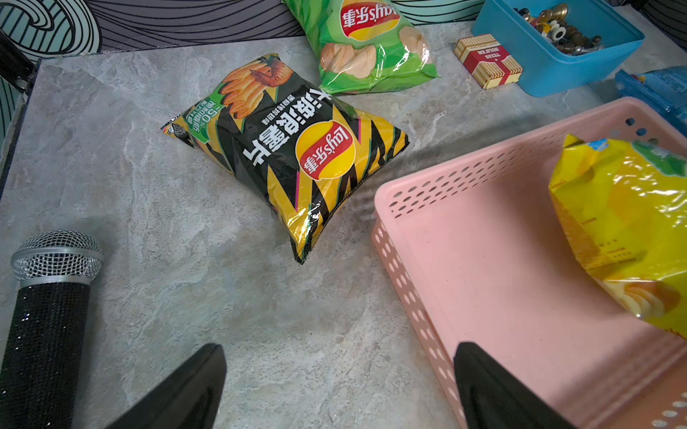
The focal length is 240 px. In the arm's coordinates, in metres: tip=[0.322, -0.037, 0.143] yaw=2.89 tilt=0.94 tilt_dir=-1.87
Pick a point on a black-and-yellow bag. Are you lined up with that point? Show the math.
Black-and-yellow bag: at (299, 146)
Going straight down, the gripper lands at: (331, 351)
Offset right in the picture: about -0.033 m
Offset up in the picture: about 0.160 m
Picture right, in the arm's axes = (cos(yaw), sin(yaw)) = (cos(2.89), sin(2.89)) = (-0.969, 0.249)
Picture up, in the arm's axes = (-sin(yaw), cos(yaw)) = (-0.249, -0.969)
Move = offset right * picture right + offset up * picture up = -0.033 * (-0.969, 0.249) + 0.160 * (-0.249, -0.969) = (-0.008, -0.163) m
Goal = tip + move = (0.322, -0.037) + (-0.008, -0.163) = (0.314, -0.200) m
Distance to move = sqrt((-0.008)^2 + (-0.163)^2) = 0.163 m
Lined up (within 0.02 m)? 0.163 >= 0.02, so no
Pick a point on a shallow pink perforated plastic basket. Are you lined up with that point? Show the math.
Shallow pink perforated plastic basket: at (492, 283)
Going straight down, the gripper lands at: (331, 351)
Offset right in the picture: about 0.168 m
Offset up in the picture: about 0.058 m
Picture right, in the arm's axes = (cos(yaw), sin(yaw)) = (cos(2.89), sin(2.89)) = (-0.969, 0.249)
Picture up, in the arm's axes = (-sin(yaw), cos(yaw)) = (-0.249, -0.969)
Move = offset right * picture right + offset up * picture up = 0.168 * (-0.969, 0.249) + 0.058 * (-0.249, -0.969) = (-0.177, -0.014) m
Goal = tip + move = (0.322, -0.037) + (-0.177, -0.014) = (0.145, -0.051) m
Distance to move = sqrt((-0.177)^2 + (-0.014)^2) = 0.178 m
Lined up (within 0.02 m)? 0.178 >= 0.02, so no
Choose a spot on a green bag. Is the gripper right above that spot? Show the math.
Green bag: at (370, 48)
Going straight down, the gripper lands at: (331, 351)
Offset right in the picture: about 0.044 m
Offset up in the picture: about 0.308 m
Picture right, in the arm's axes = (cos(yaw), sin(yaw)) = (cos(2.89), sin(2.89)) = (-0.969, 0.249)
Picture up, in the arm's axes = (-sin(yaw), cos(yaw)) = (-0.249, -0.969)
Move = offset right * picture right + offset up * picture up = 0.044 * (-0.969, 0.249) + 0.308 * (-0.249, -0.969) = (-0.119, -0.287) m
Goal = tip + move = (0.322, -0.037) + (-0.119, -0.287) = (0.203, -0.324) m
Distance to move = sqrt((-0.119)^2 + (-0.287)^2) = 0.311 m
Lined up (within 0.02 m)? 0.311 >= 0.02, so no
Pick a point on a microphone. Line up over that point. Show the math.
Microphone: at (58, 260)
Going straight down, the gripper lands at: (331, 351)
Offset right in the picture: about -0.210 m
Offset up in the picture: about 0.059 m
Picture right, in the arm's axes = (cos(yaw), sin(yaw)) = (cos(2.89), sin(2.89)) = (-0.969, 0.249)
Picture up, in the arm's axes = (-sin(yaw), cos(yaw)) = (-0.249, -0.969)
Move = offset right * picture right + offset up * picture up = -0.210 * (-0.969, 0.249) + 0.059 * (-0.249, -0.969) = (0.189, -0.109) m
Goal = tip + move = (0.322, -0.037) + (0.189, -0.109) = (0.511, -0.146) m
Distance to move = sqrt(0.189^2 + (-0.109)^2) = 0.218 m
Lined up before the move (within 0.02 m)? 0.218 >= 0.02, so no
